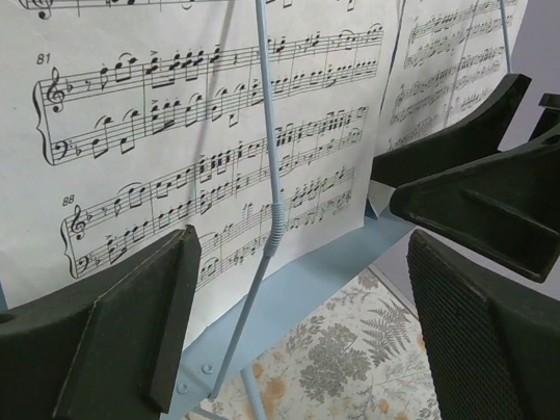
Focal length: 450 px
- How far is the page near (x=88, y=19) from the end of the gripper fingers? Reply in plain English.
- 8.8 cm, roughly.
